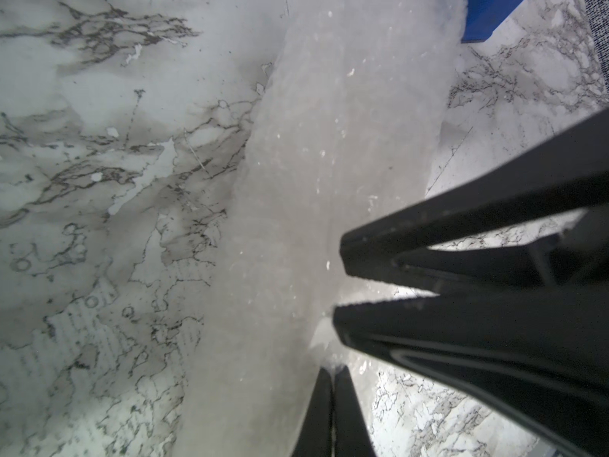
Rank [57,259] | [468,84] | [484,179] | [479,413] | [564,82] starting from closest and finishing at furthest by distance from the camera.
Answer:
1. [484,179]
2. [57,259]
3. [479,413]
4. [468,84]
5. [564,82]

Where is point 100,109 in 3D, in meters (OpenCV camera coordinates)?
(-0.101, -0.056, 0.138)

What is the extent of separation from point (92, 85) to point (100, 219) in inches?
2.47

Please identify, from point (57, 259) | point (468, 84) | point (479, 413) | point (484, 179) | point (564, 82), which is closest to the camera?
point (484, 179)

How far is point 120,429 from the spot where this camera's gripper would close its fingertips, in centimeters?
10.8

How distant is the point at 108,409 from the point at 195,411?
38 mm

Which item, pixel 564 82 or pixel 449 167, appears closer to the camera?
pixel 449 167

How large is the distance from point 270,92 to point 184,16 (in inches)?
2.31

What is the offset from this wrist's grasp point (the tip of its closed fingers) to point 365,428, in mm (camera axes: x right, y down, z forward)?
(7, -3, -29)

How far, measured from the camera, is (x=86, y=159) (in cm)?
13.4

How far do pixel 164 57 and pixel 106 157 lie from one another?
60 millimetres

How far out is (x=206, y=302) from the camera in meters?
0.145

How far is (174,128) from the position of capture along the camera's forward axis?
148 mm

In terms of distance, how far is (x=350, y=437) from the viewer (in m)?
0.061

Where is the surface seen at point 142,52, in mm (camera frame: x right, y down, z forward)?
(-85, -88, 146)

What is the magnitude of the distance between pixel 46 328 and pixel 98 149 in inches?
3.17

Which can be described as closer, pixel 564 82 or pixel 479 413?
pixel 479 413

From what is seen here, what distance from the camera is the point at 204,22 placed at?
0.158 m

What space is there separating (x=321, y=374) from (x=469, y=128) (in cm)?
24.6

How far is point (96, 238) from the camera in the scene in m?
0.133

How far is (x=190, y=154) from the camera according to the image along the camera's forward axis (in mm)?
149

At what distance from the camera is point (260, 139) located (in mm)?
161

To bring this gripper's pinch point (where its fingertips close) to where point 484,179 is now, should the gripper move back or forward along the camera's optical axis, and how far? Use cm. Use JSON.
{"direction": "back", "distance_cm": 4.2}

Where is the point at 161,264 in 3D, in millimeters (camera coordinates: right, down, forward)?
(-74, 18, 140)

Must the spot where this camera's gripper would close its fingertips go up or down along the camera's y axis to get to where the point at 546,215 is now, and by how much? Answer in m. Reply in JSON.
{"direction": "up", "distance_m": 0.054}

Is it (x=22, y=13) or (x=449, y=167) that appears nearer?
(x=22, y=13)

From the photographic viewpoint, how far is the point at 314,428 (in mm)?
65
